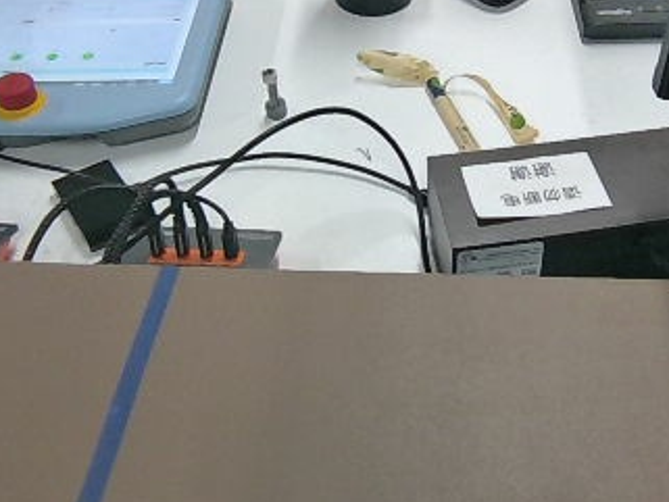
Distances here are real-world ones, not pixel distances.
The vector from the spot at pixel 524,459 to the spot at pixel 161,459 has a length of 14.9 cm.
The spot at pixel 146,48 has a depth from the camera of 75.5 cm.
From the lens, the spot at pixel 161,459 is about 41.3 cm away.
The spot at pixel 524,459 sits 39.7 cm from the camera.
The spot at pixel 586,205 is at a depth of 54.6 cm.
